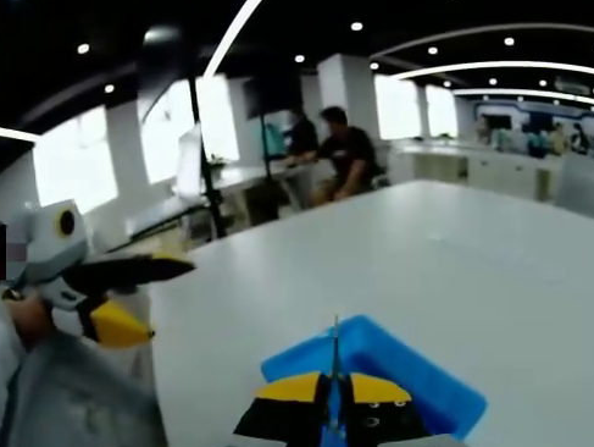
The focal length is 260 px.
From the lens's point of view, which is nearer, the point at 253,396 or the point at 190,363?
the point at 253,396

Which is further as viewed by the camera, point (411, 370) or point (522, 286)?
point (522, 286)

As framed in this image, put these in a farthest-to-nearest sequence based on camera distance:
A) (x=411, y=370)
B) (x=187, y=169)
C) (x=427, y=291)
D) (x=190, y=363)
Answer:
1. (x=187, y=169)
2. (x=427, y=291)
3. (x=190, y=363)
4. (x=411, y=370)

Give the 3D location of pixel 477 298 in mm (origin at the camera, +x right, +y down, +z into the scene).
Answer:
(263, 107, 300)

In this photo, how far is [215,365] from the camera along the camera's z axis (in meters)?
0.282

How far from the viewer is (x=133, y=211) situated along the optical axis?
135.77 inches

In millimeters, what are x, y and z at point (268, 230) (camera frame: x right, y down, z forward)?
(-82, 19, 751)

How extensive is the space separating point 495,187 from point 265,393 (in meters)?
2.688

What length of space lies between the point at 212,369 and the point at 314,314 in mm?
163

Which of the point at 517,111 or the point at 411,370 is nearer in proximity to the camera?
the point at 411,370

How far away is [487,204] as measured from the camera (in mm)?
679

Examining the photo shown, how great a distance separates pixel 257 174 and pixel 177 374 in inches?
87.13

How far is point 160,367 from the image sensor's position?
283 millimetres

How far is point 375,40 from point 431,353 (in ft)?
13.652

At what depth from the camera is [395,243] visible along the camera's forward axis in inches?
20.66

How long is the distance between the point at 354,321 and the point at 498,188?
2513 mm

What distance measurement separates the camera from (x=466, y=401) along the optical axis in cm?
13.2

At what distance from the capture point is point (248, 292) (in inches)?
17.42

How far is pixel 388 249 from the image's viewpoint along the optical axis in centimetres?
50.7

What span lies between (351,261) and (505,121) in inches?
200.33

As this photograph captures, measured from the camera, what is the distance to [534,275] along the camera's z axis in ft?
0.987

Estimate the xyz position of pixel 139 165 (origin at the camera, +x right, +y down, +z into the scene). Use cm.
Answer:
(-241.4, -91.7, 334.4)

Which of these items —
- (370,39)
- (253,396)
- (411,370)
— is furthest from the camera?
(370,39)
